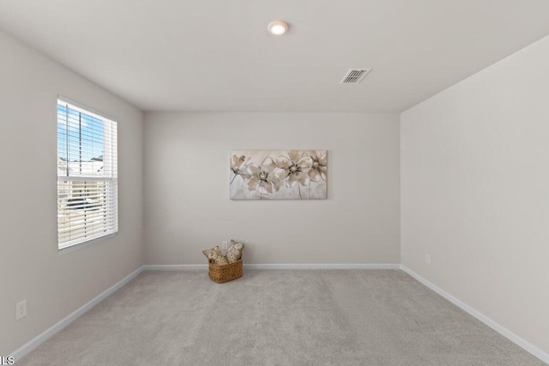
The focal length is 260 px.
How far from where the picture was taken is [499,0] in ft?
5.17

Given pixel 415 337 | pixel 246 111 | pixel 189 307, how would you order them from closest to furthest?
pixel 415 337 < pixel 189 307 < pixel 246 111

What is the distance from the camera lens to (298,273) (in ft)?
12.6

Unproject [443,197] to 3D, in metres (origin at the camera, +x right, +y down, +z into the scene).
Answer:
(2.02, 0.17, 3.10)

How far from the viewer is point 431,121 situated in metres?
3.30

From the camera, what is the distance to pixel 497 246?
2.39 m

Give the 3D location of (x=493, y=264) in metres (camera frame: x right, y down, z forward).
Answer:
(2.05, 0.77, 2.43)

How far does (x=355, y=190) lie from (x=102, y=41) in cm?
355

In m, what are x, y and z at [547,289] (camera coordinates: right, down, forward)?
(2.07, 0.81, 1.97)

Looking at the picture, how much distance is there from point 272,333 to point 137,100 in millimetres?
3260

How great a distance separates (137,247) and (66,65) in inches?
97.4

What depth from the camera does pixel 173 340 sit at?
2184mm

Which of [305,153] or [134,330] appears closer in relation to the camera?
[134,330]

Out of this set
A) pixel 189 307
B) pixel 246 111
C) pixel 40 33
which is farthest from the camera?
pixel 246 111

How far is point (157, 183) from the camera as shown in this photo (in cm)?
395

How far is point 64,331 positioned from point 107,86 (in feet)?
8.32

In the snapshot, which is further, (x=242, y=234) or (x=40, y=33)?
(x=242, y=234)

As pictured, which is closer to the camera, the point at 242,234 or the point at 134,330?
the point at 134,330

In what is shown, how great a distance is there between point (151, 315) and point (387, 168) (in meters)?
3.74

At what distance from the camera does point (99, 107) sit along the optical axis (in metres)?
2.92

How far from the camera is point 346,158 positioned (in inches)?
160

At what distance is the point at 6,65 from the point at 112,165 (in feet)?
4.96

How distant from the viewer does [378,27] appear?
6.01ft
